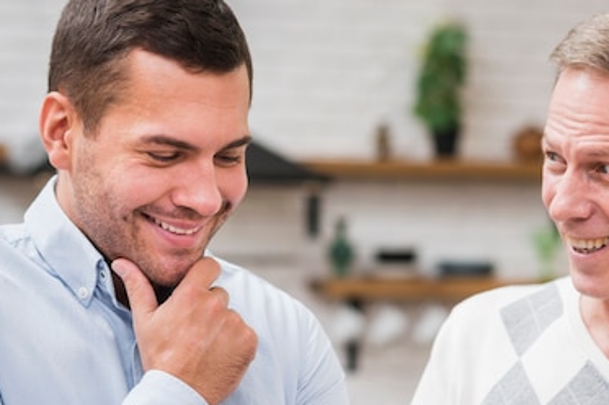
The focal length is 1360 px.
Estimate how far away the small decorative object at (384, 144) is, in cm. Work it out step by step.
Endpoints: (383, 122), (384, 162)
Actual size: about 15.2 cm
Apparent size = sqrt((384 - 383)^2 + (162 - 122)^2) = 40 px
Distance = focal length * actual size / apparent size = 1360 * 15.2 / 40 = 516.8 cm
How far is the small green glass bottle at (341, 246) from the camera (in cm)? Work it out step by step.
Endpoints: (335, 222), (349, 272)
Actual size: about 19.8 cm
Apparent size = sqrt((349 - 335)^2 + (272 - 222)^2) = 52 px
Distance = focal length * actual size / apparent size = 1360 * 19.8 / 52 = 517.8 cm
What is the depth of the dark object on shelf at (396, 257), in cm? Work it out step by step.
Endpoints: (373, 256), (418, 256)
Actual size: about 17.0 cm
Apparent size = 418 - 373 = 45 px
Distance = focal length * actual size / apparent size = 1360 * 17.0 / 45 = 513.8 cm
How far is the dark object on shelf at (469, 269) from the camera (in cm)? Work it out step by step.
Endpoints: (436, 268), (494, 268)
Actual size: about 22.4 cm
Apparent size = 494 - 436 = 58 px
Distance = focal length * actual size / apparent size = 1360 * 22.4 / 58 = 525.2 cm
